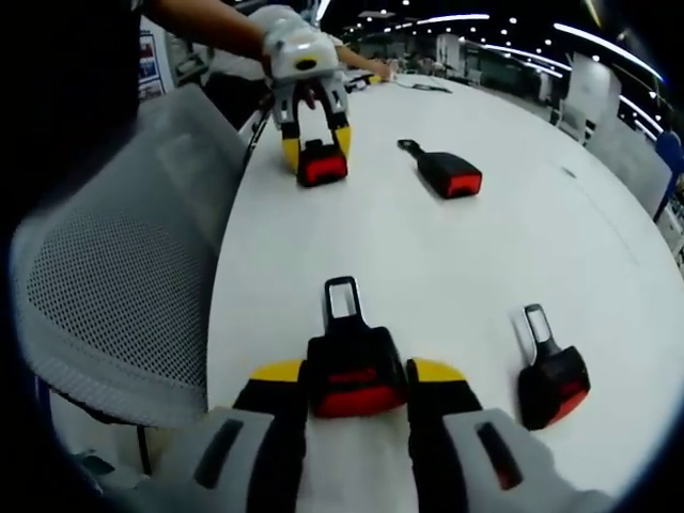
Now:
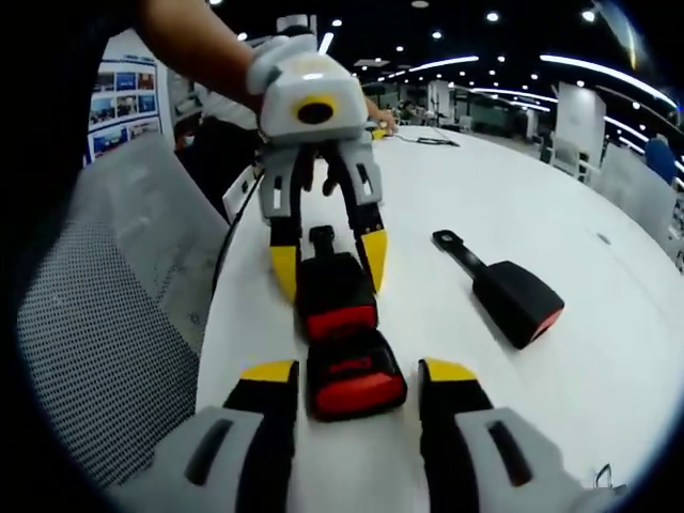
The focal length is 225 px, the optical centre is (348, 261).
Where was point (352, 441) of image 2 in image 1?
[322, 234]
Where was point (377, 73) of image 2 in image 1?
[383, 24]
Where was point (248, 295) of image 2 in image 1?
[265, 177]
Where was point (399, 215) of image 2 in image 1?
[376, 132]
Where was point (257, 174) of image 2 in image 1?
[263, 115]
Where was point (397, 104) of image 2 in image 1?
[403, 54]
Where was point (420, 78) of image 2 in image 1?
[428, 31]
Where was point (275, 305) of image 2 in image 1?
[283, 179]
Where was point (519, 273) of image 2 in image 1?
[451, 156]
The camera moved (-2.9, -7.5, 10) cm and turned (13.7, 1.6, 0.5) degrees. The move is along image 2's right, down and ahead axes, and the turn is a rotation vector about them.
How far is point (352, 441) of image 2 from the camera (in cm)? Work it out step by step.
Match in image 1: (322, 234)
Lens distortion: too large to triangulate
Depth by eye: about 9.3 cm
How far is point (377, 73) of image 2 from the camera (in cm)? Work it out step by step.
Match in image 1: (383, 24)
Lens distortion: too large to triangulate
Depth by eye: about 442.8 cm
